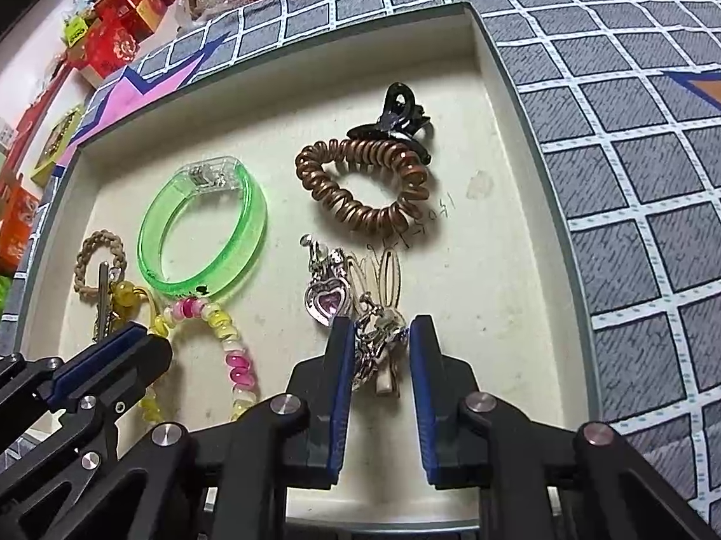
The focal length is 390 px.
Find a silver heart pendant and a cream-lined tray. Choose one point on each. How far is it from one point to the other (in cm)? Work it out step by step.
Silver heart pendant: at (327, 298), depth ≈ 14.4 cm
Cream-lined tray: at (486, 267), depth ≈ 14.0 cm
Gap across the image ≈ 6.0 cm
Depth gap = 14.4 - 14.0 = 0.4 cm
Total distance = √(gap across the image² + depth gap²) = √(6.0² + 0.4²) = 6.0 cm
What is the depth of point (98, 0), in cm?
161.6
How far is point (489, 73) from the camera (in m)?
0.164
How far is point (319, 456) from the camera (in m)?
0.067
